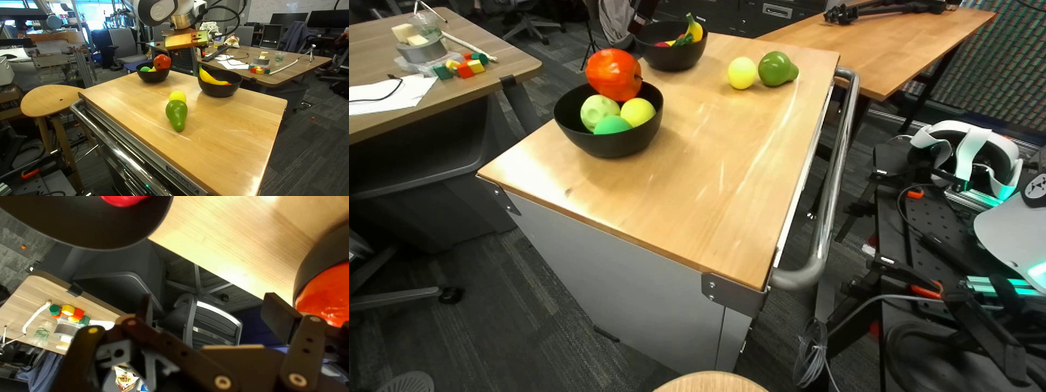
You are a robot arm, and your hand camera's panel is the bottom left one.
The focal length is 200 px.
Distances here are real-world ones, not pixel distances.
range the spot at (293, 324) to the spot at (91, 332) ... 4.5 inches
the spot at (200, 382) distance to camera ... 2.6 inches
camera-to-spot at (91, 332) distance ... 4.0 inches
